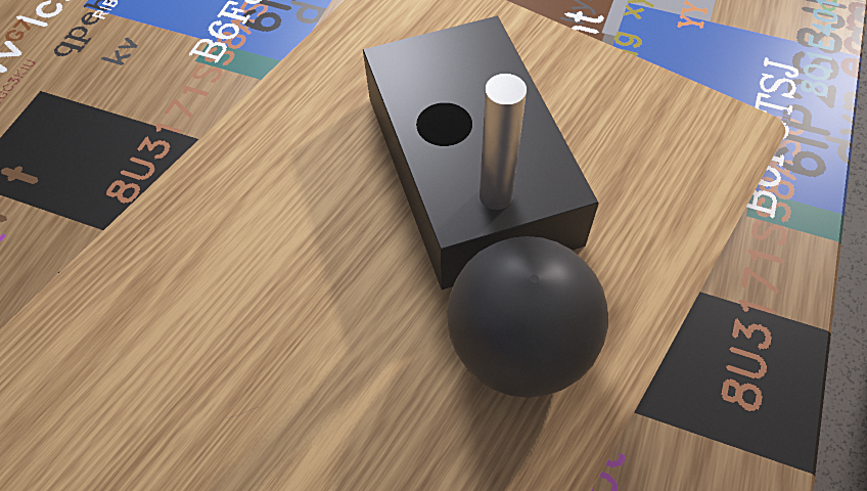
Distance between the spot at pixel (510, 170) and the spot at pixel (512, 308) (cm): 6.2
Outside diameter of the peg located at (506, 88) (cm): 1.5
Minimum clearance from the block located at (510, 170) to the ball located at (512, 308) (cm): 0.6
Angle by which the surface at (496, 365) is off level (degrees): 67
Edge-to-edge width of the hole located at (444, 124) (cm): 2.7
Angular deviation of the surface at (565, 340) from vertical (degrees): 42
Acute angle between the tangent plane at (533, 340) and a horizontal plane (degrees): 38
